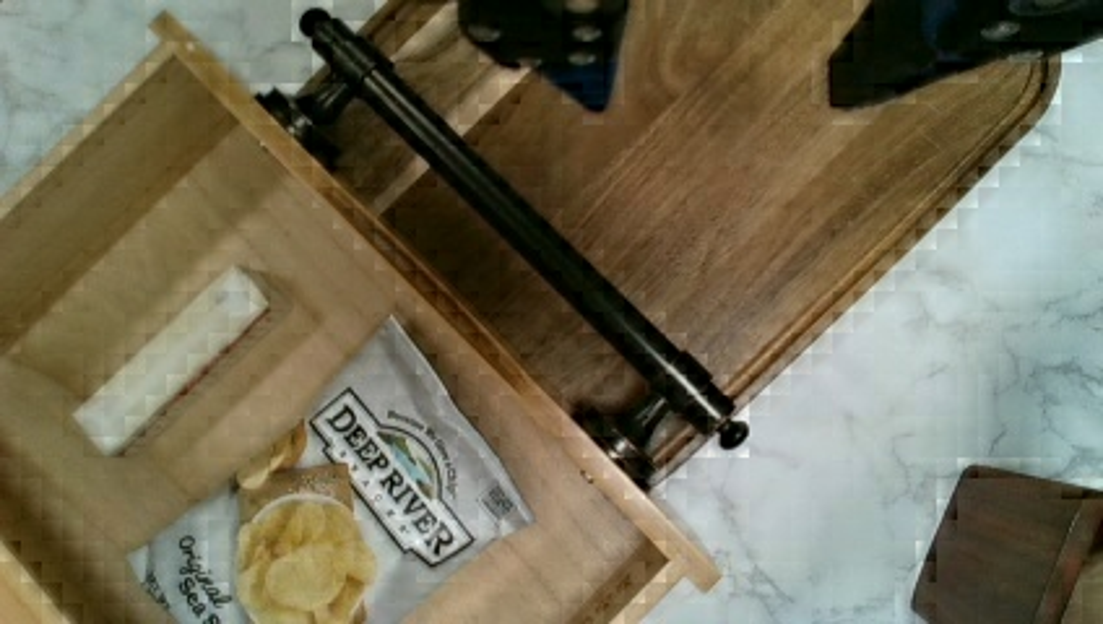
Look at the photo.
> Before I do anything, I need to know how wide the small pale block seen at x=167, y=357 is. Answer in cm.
2.9 cm
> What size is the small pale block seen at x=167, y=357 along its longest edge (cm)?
11.4 cm
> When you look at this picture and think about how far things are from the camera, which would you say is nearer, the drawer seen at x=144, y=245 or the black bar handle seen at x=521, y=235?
the black bar handle
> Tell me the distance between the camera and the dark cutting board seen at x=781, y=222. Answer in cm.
45.1 cm
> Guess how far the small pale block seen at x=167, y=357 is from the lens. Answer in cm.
41.3 cm
